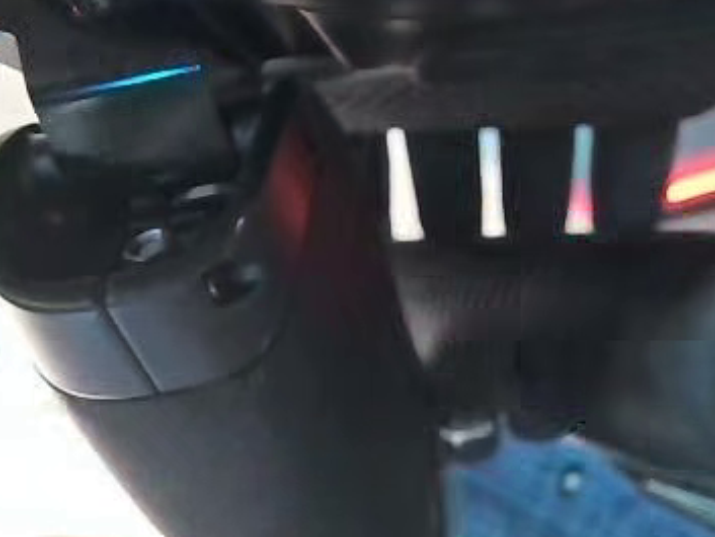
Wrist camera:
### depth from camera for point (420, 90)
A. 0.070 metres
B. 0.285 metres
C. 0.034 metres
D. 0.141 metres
A.

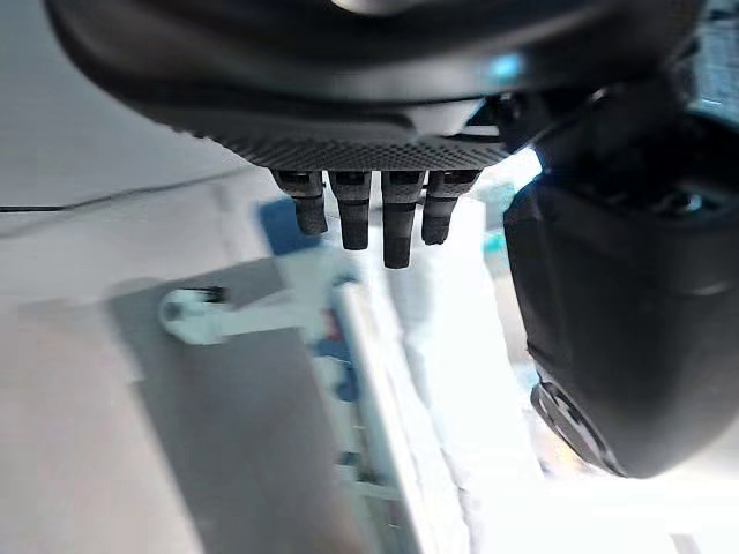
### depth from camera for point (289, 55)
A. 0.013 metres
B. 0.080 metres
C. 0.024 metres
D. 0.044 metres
D.

